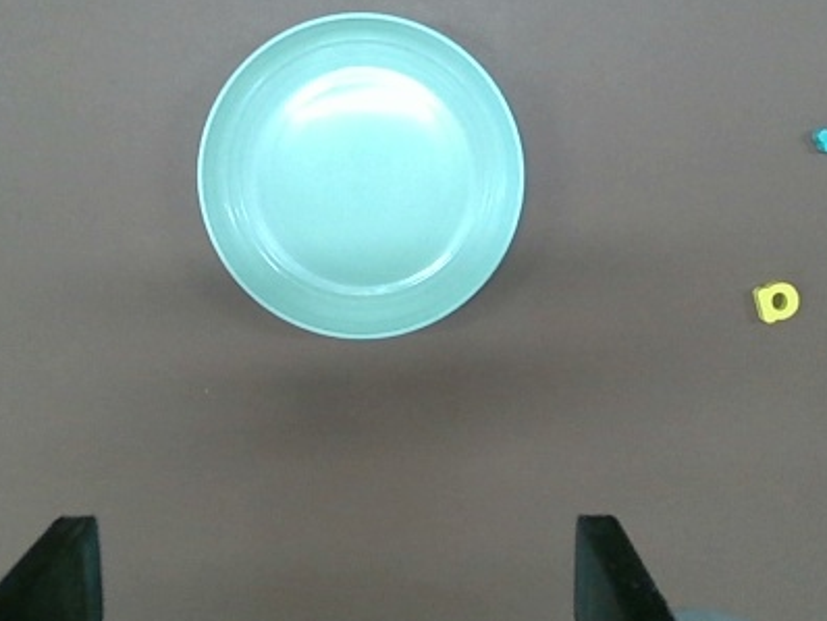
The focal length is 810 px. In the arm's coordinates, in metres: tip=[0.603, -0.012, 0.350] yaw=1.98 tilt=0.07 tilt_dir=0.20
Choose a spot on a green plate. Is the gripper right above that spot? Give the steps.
Green plate: pixel (362, 173)
Going straight down, the gripper lands at: (383, 241)
Gap right in the picture ≈ -0.012 m
Gap up in the picture ≈ 0.043 m
Picture right, in the arm's axes = (cos(yaw), sin(yaw)) = (cos(1.98), sin(1.98)) = (-0.398, 0.917)
Picture up, in the arm's axes = (-sin(yaw), cos(yaw)) = (-0.917, -0.398)
Move = gap right × picture right + gap up × picture up = -0.012 × (-0.398, 0.917) + 0.043 × (-0.917, -0.398) = (-0.035, -0.028) m
Target = tip + move = (0.603, -0.012) + (-0.035, -0.028) = (0.568, -0.040) m
Distance to move = √((-0.035)² + (-0.028)²) = 0.045 m
Lined up (within 0.02 m)? 0.045 ≥ 0.02, so no
